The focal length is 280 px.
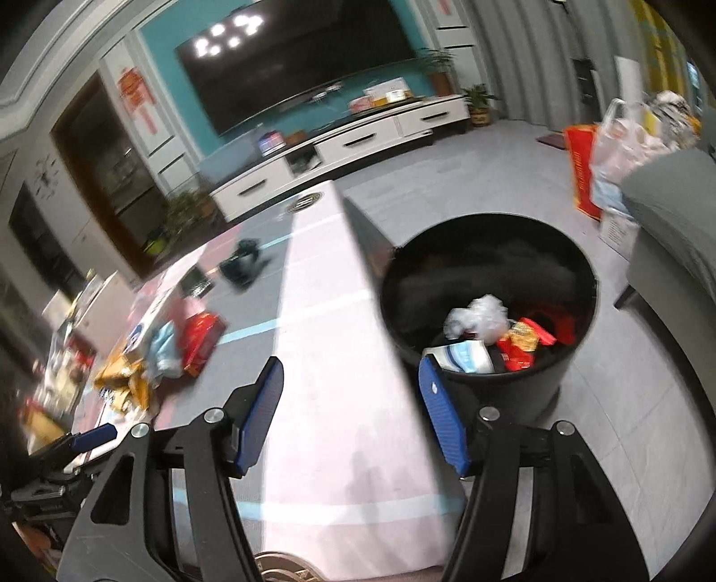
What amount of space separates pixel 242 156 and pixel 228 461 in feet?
6.970

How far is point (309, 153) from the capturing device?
181.1cm

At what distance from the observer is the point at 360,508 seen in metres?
0.144

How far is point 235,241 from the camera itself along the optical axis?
576mm

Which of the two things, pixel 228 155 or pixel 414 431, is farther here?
pixel 228 155

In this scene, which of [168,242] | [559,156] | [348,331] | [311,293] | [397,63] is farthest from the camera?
[168,242]

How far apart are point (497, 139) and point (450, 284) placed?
189.8 cm

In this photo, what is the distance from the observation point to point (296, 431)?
0.205m

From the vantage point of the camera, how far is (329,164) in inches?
72.04

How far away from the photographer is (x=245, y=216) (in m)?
1.945

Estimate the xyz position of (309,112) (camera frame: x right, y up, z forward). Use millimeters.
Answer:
(-350, 1385, 1799)

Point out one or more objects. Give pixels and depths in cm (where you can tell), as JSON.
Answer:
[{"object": "red packet", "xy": [201, 338], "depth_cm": 31.4}, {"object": "grey sofa", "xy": [671, 233]}, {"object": "black bin", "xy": [487, 308], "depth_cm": 35.8}, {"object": "white TV cabinet", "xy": [339, 147], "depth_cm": 176.7}]

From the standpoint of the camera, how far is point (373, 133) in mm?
1734

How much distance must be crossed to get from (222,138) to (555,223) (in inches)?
89.47

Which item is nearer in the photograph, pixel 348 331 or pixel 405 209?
pixel 348 331

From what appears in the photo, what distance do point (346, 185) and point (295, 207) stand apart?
4.329 feet

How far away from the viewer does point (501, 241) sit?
309mm

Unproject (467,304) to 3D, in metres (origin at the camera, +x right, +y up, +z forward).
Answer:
(0.169, -0.020, 0.389)
